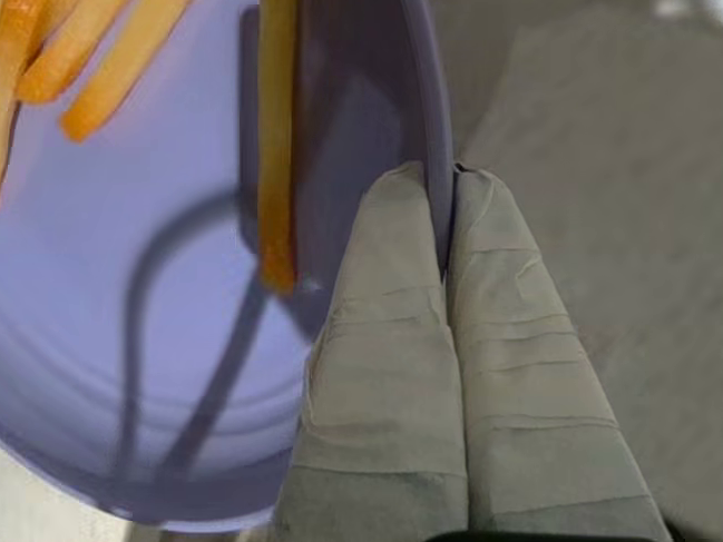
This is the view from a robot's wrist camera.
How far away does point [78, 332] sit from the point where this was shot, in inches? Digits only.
7.9
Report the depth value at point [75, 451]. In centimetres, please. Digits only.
19.7
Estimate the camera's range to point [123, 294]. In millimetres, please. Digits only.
195
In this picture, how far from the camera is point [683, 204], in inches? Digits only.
6.2
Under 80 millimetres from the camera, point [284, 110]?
no
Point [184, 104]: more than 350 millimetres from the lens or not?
no
